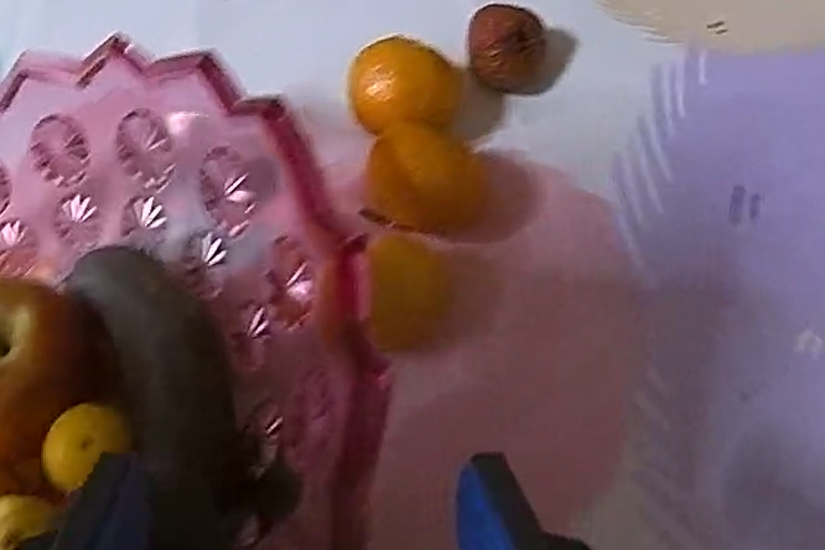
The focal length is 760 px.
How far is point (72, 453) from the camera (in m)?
0.23
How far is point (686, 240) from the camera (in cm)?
23.3
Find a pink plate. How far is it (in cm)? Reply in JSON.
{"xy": [114, 144], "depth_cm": 28.1}
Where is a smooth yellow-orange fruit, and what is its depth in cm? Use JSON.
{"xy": [397, 82], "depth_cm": 25.7}
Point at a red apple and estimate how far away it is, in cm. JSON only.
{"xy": [19, 346], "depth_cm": 24.6}
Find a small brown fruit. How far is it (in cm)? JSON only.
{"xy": [507, 37], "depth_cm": 25.9}
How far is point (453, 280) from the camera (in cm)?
25.9
